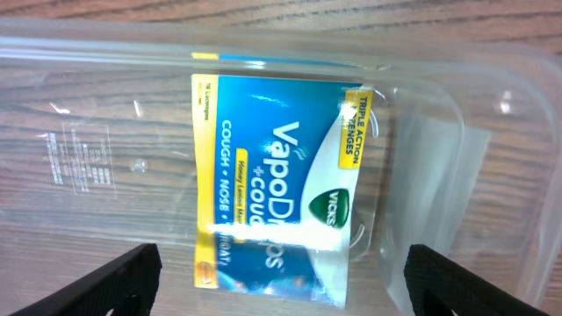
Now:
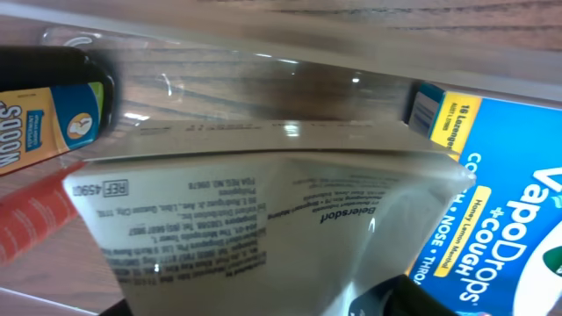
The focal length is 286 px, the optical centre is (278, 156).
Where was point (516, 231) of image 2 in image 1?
[279, 186]
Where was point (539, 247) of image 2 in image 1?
[303, 199]
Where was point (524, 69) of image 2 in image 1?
[296, 57]
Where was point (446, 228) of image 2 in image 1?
[225, 192]
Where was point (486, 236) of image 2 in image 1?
[259, 195]
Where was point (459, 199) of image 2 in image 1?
[226, 163]
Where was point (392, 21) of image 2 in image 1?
[188, 29]
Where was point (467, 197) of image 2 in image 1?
[232, 160]
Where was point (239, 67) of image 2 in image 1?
[81, 78]
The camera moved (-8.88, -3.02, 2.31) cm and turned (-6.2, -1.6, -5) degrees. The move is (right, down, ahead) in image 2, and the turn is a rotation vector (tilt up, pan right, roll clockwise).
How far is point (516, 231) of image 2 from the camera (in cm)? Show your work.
In image 1: (279, 186)
Lens distortion: small
With the camera's turn undone = (279, 186) rotated by (6.2, 1.6, 5) degrees = (286, 155)
Disparity in x = 286 - 516 = -230 px
Pixels from centre = 286 - 278 = 8 px
Depth = (focal length · move right - pixels from centre · move ahead) / disparity = (286 · (-8.88) - 8 · 2.31) / (-230) = (-2539.68 - 18.48) / (-230) = -2558.16 / (-230) = 11.1 cm
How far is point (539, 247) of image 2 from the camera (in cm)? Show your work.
In image 1: (303, 199)
Lens distortion: small
With the camera's turn undone = (303, 199) rotated by (6.2, 1.6, 5) degrees = (308, 170)
Disparity in x = 308 - 539 = -231 px
Pixels from centre = 308 - 278 = 30 px
Depth = (focal length · move right - pixels from centre · move ahead) / disparity = (286 · (-8.88) - 30 · 2.31) / (-231) = (-2539.68 - 69.3) / (-231) = -2608.98 / (-231) = 11.3 cm
